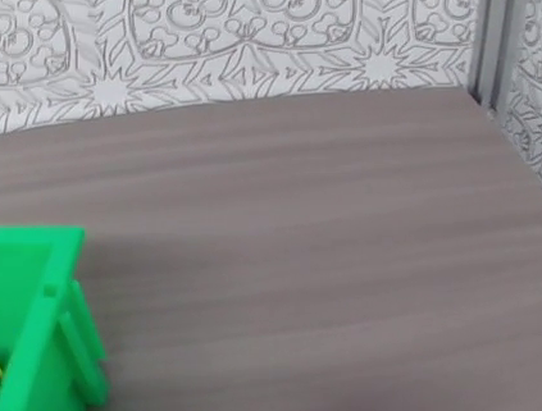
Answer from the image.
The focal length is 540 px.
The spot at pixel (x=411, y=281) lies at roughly 0.283 meters from the camera.
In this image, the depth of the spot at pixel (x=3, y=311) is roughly 0.226 meters.
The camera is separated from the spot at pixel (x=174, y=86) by 0.458 meters.
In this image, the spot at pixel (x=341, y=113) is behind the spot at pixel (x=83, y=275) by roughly 0.129 meters.
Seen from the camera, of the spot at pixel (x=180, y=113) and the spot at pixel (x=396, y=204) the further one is the spot at pixel (x=180, y=113).
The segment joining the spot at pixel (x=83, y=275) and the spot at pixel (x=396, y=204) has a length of 0.191 meters.
